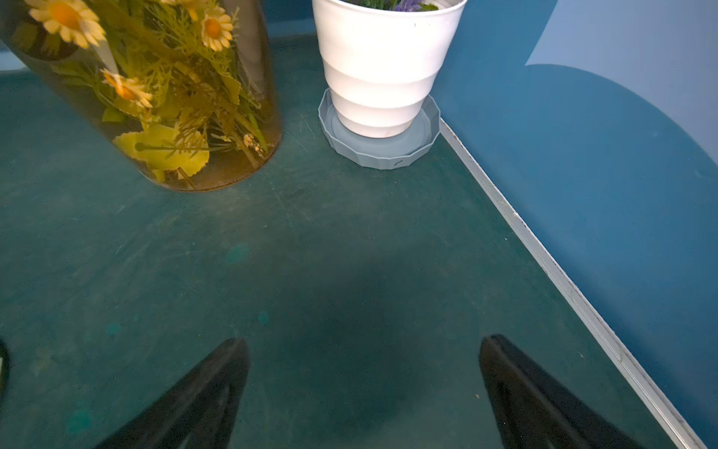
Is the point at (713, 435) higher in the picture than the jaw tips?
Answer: no
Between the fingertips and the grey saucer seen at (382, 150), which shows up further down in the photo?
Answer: the fingertips
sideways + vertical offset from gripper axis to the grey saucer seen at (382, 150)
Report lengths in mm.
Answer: 21 millimeters right / 27 millimeters up
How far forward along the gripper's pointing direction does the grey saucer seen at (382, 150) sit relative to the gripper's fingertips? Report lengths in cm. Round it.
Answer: ~22 centimeters
